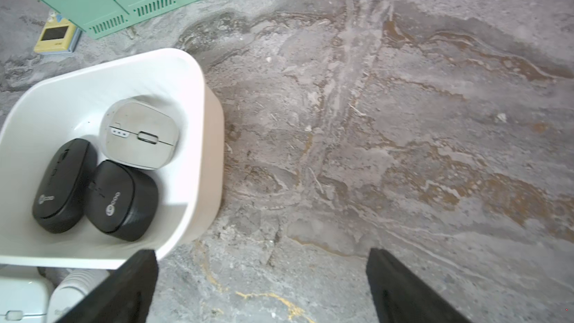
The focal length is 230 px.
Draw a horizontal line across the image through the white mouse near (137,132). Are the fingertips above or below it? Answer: below
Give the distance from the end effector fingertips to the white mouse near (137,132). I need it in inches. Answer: about 7.6 inches
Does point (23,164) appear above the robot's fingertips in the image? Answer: yes
